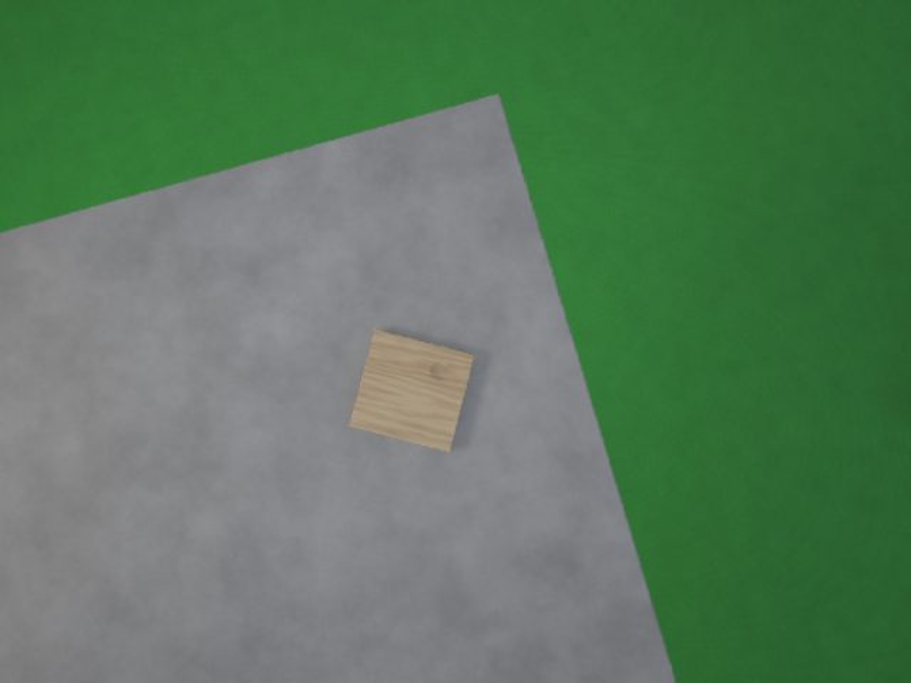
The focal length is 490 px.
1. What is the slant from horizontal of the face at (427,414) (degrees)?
Roughly 0°
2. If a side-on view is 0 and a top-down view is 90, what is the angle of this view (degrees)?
Roughly 87°
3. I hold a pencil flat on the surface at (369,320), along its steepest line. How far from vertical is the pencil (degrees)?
Roughly 90°
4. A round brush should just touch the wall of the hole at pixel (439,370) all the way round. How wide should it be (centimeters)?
Roughly 2 cm
